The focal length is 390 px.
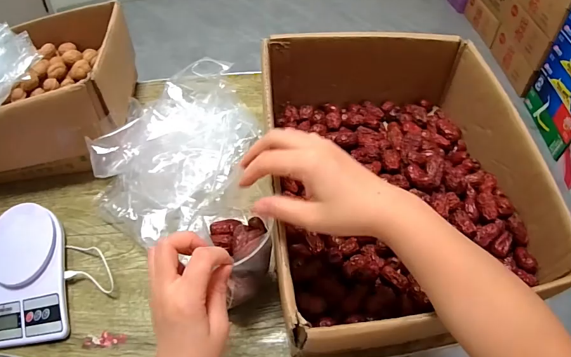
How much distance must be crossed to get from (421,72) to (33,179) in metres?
0.69

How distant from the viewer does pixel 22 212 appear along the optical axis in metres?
0.51

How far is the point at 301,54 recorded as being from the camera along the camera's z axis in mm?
585

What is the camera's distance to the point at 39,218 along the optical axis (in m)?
0.51

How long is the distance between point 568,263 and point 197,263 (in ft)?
1.33

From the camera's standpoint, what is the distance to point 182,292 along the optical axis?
0.956 ft

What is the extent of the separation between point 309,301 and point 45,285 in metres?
0.37

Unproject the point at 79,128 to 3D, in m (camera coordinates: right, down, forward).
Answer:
(-0.309, -0.077, 0.522)

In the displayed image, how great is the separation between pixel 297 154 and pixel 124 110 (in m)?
0.38

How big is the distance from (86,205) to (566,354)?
656 millimetres

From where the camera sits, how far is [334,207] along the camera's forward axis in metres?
0.30

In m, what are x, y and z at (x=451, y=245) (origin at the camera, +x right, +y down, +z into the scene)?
(0.131, 0.053, 0.285)

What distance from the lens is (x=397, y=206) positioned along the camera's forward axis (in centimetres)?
30.3

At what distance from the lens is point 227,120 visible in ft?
2.02

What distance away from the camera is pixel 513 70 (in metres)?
1.87

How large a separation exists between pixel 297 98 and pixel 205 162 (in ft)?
0.63

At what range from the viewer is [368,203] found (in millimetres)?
302

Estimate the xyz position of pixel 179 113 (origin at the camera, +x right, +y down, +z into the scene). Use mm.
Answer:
(-174, -106, 616)
